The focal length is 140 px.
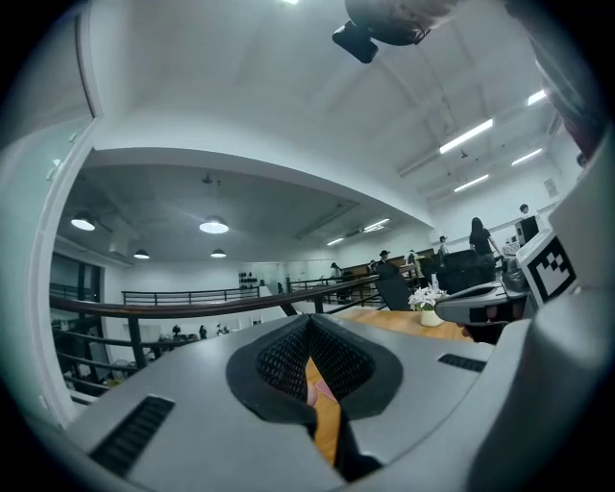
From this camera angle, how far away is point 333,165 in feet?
6.195

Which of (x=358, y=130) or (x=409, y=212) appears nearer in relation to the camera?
(x=358, y=130)

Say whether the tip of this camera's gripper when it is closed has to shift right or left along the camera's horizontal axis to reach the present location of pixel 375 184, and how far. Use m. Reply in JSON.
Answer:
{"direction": "right", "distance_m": 1.244}

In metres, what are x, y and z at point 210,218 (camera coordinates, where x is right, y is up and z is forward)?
(-1.655, 0.410, 2.190)

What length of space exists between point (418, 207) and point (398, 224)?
155.8 centimetres

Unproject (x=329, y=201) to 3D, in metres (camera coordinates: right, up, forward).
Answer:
(0.614, 1.194, 4.067)

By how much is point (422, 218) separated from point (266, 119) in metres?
4.615

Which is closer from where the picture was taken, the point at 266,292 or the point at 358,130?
the point at 358,130

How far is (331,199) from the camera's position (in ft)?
13.018

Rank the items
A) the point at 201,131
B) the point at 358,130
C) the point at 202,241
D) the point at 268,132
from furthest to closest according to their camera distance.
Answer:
1. the point at 202,241
2. the point at 358,130
3. the point at 268,132
4. the point at 201,131

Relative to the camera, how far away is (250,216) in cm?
412.4

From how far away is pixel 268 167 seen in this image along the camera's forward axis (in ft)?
4.436

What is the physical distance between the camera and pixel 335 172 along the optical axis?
6.101ft

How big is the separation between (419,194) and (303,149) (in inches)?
184.83

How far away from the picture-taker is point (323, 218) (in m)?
4.989

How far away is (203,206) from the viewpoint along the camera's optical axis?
122.35 inches

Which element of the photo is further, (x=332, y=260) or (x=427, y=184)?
(x=332, y=260)

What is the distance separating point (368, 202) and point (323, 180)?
1.089m

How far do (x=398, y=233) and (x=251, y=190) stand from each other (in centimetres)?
539.7

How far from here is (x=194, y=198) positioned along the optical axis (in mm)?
2785

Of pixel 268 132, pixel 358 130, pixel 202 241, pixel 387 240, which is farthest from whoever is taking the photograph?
pixel 387 240

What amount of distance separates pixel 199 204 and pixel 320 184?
121.95 inches

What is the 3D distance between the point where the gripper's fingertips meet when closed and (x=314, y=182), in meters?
1.774

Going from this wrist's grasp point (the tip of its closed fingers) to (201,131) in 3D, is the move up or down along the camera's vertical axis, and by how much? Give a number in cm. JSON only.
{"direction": "up", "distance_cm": 110.7}

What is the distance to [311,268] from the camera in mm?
5854

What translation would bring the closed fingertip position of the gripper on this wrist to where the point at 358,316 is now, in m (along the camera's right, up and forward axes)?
(0.379, -0.510, 0.885)

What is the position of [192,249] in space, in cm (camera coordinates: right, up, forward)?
(-380.3, -22.6, 404.6)
